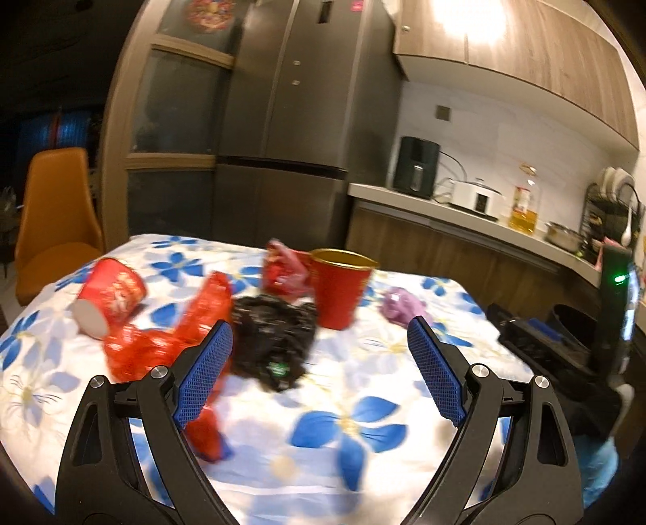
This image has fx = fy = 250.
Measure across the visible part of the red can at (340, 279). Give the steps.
True size ≈ 9.9 cm
Opposite edges: (330, 328), (346, 251)
Size in pixels = √((346 - 330)² + (328 - 251)²) = 79 px
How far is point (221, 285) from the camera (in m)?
0.206
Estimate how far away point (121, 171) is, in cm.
73.7
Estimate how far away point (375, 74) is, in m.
0.817
